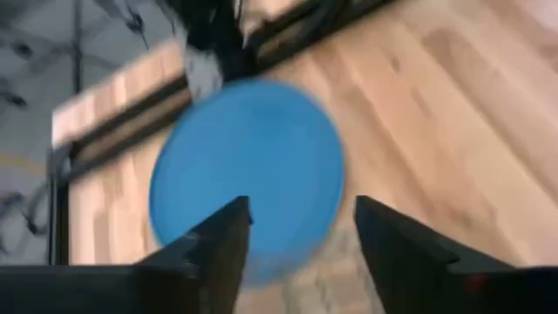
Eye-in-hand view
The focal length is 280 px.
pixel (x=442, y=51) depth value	0.333 m
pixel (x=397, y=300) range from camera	0.077 m
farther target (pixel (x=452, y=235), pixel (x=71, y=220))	pixel (x=71, y=220)
